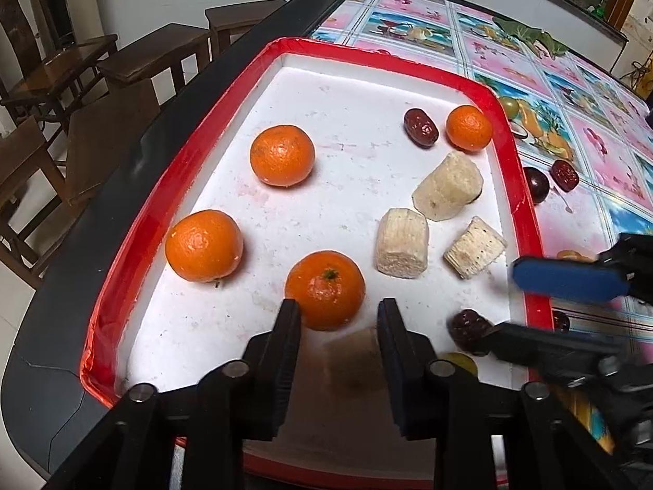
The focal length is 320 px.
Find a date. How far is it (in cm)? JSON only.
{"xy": [419, 127], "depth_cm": 21.5}
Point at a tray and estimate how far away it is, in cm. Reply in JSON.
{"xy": [158, 329], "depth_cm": 13.3}
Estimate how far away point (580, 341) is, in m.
0.082
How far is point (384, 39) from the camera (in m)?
0.348
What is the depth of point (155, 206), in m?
0.143
